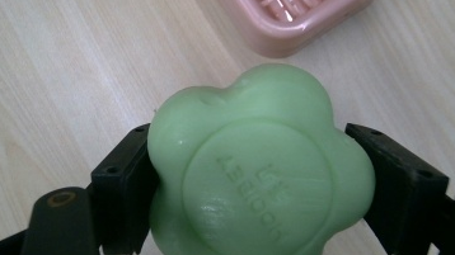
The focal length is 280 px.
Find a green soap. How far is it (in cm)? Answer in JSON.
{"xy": [266, 174], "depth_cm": 6.8}
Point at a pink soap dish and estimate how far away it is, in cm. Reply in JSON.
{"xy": [285, 3], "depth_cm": 14.2}
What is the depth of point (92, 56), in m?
0.163
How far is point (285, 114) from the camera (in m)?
0.068
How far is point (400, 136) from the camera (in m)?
0.155
